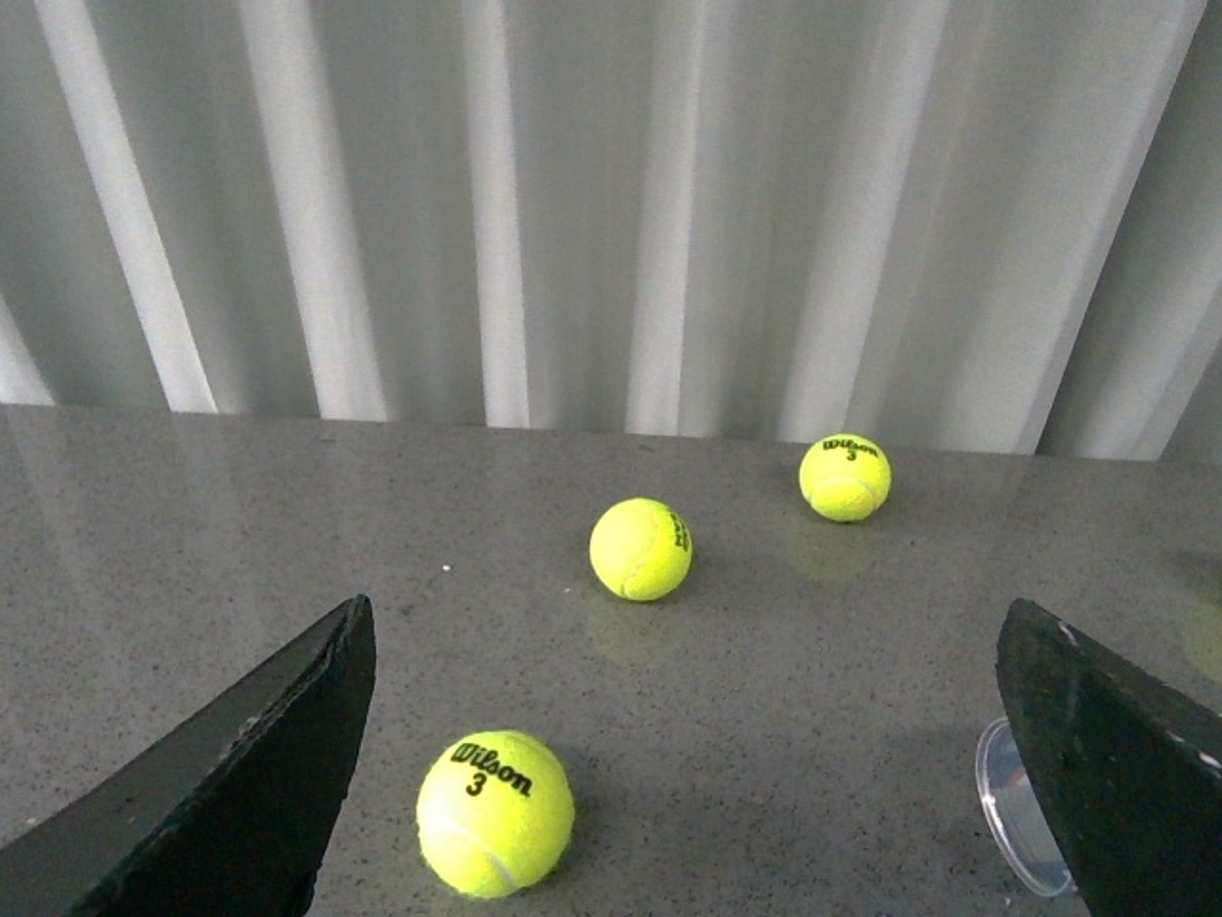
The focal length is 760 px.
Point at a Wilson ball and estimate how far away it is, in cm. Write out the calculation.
Position in the image: (493, 812)
Edge pixels: (415, 814), (575, 814)
Apparent size = 575 − 415 = 160 px
Physical size ≈ 6.9 cm
Depth = focal length × physical size ÷ apparent size = 760 × 6.9 ÷ 160 = 32.8 cm
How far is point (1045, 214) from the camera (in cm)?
60.2
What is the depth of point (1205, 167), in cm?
57.9
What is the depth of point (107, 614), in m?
0.47
